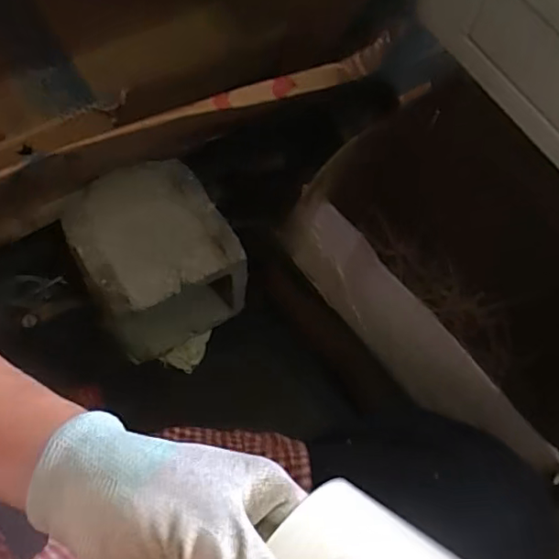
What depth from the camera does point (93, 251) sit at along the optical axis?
71.4 centimetres

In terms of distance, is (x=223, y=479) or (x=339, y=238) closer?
(x=223, y=479)

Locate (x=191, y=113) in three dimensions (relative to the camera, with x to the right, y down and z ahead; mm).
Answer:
(-93, -176, 595)

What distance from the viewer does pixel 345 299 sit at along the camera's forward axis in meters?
0.650

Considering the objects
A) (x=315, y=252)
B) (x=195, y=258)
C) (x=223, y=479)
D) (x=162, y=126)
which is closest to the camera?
(x=223, y=479)

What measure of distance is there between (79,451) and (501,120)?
613mm

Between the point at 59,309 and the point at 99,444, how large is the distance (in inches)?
30.98

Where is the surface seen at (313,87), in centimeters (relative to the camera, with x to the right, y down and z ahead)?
(3.9, -21.9, 64.2)

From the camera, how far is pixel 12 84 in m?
0.784

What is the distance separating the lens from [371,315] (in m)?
0.629

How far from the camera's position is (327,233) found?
2.068ft

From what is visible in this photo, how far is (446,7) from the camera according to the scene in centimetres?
48.0

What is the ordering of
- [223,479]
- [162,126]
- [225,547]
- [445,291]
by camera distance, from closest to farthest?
[225,547] → [223,479] → [162,126] → [445,291]

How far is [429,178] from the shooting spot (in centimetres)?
78.4

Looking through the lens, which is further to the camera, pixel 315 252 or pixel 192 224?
pixel 192 224

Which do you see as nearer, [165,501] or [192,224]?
[165,501]

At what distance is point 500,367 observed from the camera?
83.9cm

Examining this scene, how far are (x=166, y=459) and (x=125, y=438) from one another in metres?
0.026

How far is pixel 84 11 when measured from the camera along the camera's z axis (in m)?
0.688

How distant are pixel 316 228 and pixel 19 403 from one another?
1.367ft

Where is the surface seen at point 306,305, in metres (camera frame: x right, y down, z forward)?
(0.043, 0.041, 0.887)

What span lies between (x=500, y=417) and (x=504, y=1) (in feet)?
1.224

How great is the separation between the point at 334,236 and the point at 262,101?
0.173m
